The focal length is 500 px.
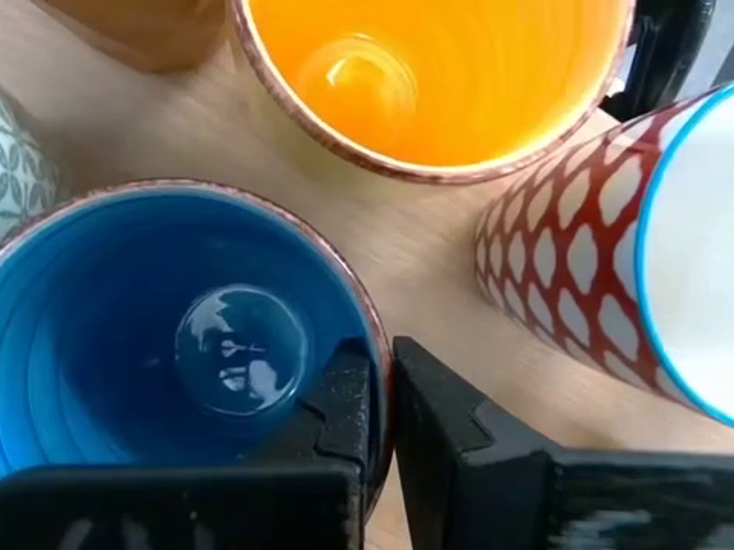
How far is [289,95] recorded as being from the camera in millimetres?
94

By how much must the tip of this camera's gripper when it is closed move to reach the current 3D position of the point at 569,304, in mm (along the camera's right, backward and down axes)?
(52, -28, -11)

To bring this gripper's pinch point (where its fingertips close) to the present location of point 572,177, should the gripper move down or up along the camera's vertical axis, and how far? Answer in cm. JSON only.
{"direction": "up", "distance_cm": 4.6}

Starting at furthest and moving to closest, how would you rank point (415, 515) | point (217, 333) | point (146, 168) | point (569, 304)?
point (146, 168)
point (217, 333)
point (569, 304)
point (415, 515)

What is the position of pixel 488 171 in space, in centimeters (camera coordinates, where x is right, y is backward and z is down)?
(2.5, -10.4, -2.1)

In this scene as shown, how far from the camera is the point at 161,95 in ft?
0.60

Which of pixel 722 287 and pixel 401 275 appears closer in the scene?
pixel 722 287

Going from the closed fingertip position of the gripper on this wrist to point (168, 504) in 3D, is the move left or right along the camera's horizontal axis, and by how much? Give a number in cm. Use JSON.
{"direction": "left", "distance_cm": 1.6}

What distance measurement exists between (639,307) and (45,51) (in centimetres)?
20.8

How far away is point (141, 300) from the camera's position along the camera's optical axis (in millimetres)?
133

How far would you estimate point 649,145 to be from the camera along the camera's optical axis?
11.7 cm

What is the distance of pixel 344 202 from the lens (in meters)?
0.20

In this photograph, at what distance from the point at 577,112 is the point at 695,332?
5.5 centimetres

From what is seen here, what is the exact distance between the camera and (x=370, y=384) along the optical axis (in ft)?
0.28

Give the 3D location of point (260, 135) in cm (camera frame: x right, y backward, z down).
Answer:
(-4.2, -19.2, -5.5)

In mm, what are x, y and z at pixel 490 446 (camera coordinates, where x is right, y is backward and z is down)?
(15, -63, 21)

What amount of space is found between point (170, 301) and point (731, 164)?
146 mm

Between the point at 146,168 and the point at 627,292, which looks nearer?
the point at 627,292

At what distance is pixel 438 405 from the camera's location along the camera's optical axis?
0.243ft

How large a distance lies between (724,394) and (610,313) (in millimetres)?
29

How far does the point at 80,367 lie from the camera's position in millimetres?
118

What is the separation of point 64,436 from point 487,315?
0.16 m

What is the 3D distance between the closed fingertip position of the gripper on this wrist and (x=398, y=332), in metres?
0.10

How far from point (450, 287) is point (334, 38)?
0.11 m

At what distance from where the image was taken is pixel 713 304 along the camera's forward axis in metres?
0.11

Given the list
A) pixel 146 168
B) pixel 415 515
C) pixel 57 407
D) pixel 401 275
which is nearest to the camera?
pixel 415 515

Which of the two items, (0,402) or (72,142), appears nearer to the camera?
(0,402)
